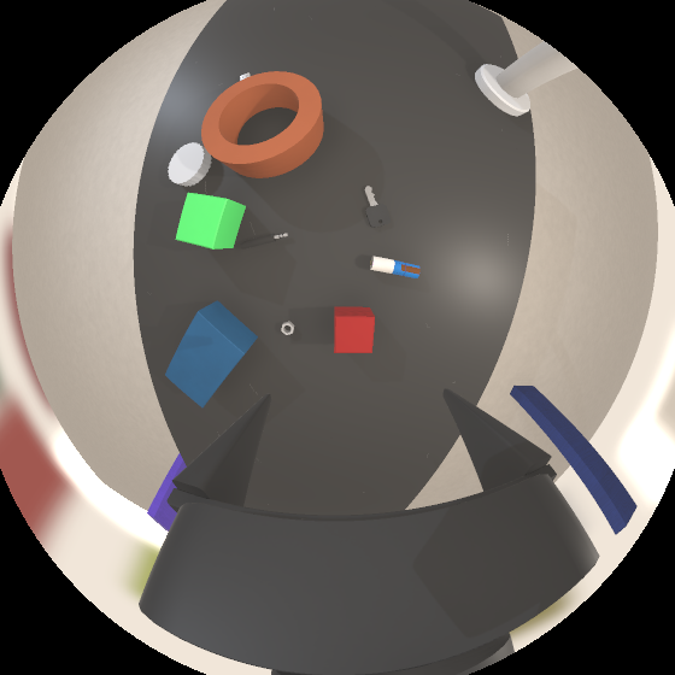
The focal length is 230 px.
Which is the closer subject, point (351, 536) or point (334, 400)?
point (351, 536)

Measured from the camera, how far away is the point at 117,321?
2.836 feet

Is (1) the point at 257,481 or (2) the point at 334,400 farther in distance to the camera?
(1) the point at 257,481

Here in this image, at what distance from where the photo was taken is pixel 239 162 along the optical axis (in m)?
0.137

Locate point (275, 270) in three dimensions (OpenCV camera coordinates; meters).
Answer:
(-0.065, -0.070, 0.222)

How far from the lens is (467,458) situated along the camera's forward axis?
1304 millimetres

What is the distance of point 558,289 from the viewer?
2.700 feet

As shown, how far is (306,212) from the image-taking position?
7.88 inches

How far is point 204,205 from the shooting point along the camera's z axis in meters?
0.151

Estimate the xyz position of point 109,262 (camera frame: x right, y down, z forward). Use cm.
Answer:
(-126.3, -41.6, 73.1)

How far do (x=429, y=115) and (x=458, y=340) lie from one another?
0.281m

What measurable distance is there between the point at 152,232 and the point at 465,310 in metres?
0.404

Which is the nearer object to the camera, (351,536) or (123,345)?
(351,536)

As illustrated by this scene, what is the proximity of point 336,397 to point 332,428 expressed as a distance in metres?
0.059

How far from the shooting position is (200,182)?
178 mm

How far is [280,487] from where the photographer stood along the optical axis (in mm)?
378

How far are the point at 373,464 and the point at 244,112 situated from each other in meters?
0.526

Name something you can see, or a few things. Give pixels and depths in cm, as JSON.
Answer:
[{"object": "block", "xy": [353, 329], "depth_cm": 20.9}, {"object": "cube", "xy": [210, 221], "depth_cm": 15.8}, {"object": "box", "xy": [209, 352], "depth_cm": 20.8}, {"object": "key", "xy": [376, 211], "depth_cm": 19.7}, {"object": "cap", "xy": [189, 164], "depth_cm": 15.4}, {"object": "nut", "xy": [287, 332], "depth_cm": 24.5}]
